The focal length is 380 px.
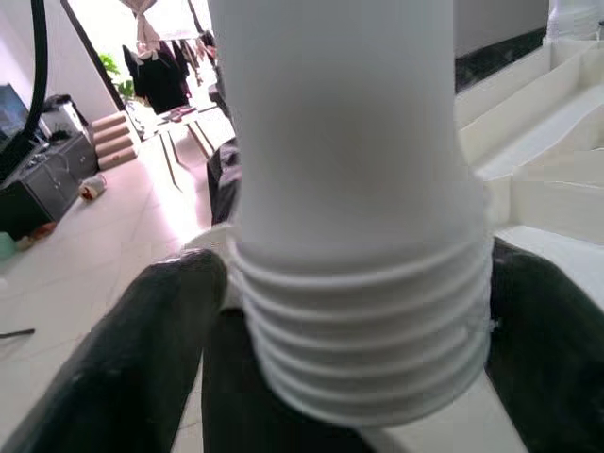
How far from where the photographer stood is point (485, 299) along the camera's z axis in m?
0.07

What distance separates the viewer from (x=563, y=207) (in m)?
0.21

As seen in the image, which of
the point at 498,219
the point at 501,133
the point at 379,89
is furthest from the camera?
the point at 501,133

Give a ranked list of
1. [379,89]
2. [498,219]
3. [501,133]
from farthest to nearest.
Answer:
[501,133] > [498,219] > [379,89]

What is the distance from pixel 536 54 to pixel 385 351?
0.50m

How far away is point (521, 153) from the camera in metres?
0.31

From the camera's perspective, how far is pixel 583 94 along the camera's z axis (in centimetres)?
37.9

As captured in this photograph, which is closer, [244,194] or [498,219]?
[244,194]

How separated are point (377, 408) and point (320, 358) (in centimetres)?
1.4

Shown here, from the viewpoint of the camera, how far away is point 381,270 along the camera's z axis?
57 millimetres

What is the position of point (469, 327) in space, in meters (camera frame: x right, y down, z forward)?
(0.029, 0.019, 0.065)

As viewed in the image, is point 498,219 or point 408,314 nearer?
point 408,314

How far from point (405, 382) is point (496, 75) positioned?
0.42 m

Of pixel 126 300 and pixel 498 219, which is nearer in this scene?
pixel 126 300

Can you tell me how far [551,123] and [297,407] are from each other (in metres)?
0.39

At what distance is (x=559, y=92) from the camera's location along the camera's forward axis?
1.269ft

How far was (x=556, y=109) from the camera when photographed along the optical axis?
0.37m

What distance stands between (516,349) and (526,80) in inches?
17.93

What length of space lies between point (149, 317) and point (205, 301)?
1.8cm

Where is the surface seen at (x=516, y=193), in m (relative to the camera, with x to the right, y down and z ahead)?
(0.130, -0.015, 0.229)

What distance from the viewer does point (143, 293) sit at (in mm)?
68

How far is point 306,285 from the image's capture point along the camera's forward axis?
5.8 cm

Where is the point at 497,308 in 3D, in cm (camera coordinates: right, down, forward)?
(3.6, 1.7, 6.9)
